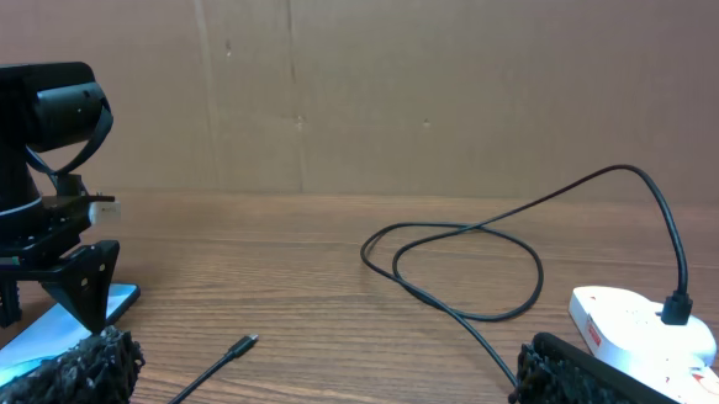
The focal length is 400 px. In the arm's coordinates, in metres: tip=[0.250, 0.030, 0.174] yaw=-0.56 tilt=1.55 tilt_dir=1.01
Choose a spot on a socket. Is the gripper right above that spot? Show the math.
Socket: at (640, 327)
Going straight down, the gripper lands: below the image
Offset right in the image: about 0.205 m
Offset up in the image: about 0.142 m
Image right, in the arm's axes = (cos(yaw), sin(yaw)) = (cos(-0.56), sin(-0.56)) = (0.847, -0.531)
Image up, in the arm's axes = (-sin(yaw), cos(yaw)) = (0.531, 0.847)
Move = offset right * image right + offset up * image up = 0.205 * (0.847, -0.531) + 0.142 * (0.531, 0.847) = (0.249, 0.011) m
Goal = tip + move = (0.250, 0.030) + (0.249, 0.011) = (0.499, 0.041) m
Length of the move = sqrt(0.249^2 + 0.011^2) = 0.249 m
Lined up (within 0.02 m)? 0.249 >= 0.02, so no
